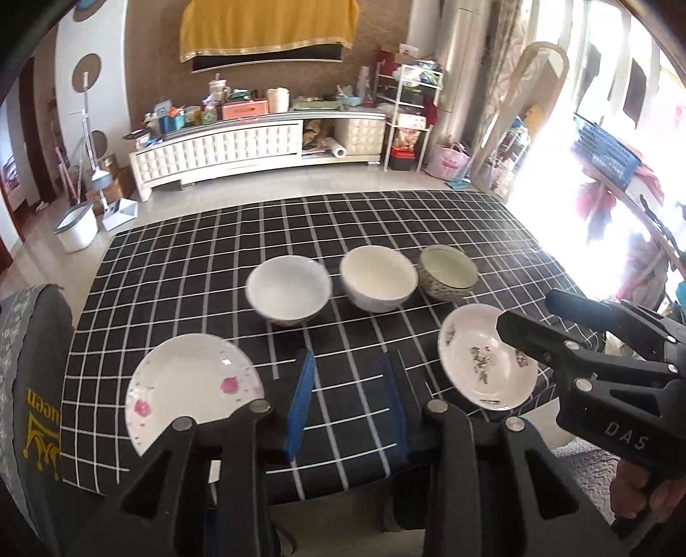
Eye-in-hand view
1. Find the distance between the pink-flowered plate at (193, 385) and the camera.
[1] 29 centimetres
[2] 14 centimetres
[1] 29 centimetres
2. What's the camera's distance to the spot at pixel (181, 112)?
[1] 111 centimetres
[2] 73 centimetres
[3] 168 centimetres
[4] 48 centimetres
[1] 111 centimetres
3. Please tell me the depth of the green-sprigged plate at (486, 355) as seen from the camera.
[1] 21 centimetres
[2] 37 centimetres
[2] 37 centimetres
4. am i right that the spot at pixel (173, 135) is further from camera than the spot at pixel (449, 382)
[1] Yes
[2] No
[1] Yes
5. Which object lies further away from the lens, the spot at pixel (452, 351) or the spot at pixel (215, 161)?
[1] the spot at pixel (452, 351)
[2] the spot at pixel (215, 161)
[2] the spot at pixel (215, 161)
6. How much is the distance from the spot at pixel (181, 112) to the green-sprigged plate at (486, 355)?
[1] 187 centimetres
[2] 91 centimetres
[1] 187 centimetres
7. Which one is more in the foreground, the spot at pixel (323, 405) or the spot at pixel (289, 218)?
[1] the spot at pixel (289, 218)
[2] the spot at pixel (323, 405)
[2] the spot at pixel (323, 405)
